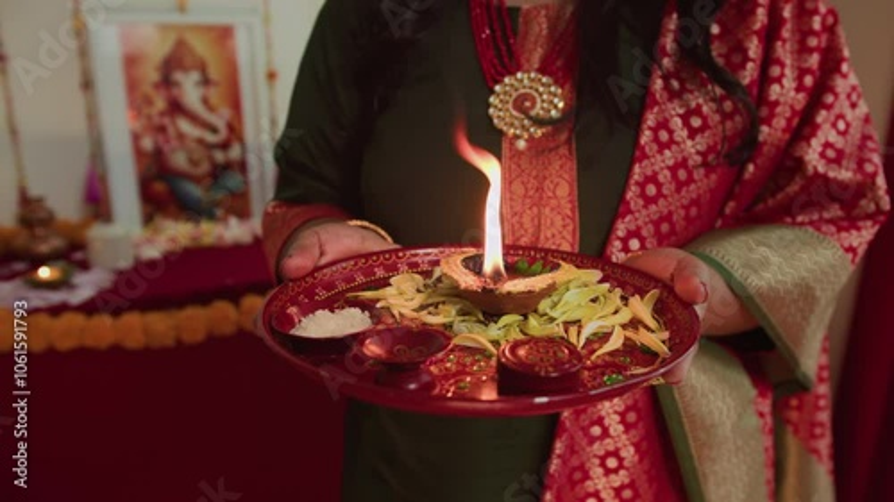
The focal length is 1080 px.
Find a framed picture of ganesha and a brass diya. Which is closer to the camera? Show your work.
Framed picture of ganesha: at (183, 115), depth ≈ 197.2 cm
Brass diya: at (501, 284), depth ≈ 79.5 cm
Depths: 79.5 < 197.2
Closer to the camera: brass diya
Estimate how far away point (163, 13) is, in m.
1.916
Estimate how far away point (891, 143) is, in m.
1.418
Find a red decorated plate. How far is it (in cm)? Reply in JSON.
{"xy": [458, 361], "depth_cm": 74.6}
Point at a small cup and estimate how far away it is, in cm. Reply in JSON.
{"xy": [404, 354], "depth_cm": 71.2}
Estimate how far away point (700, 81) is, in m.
0.977
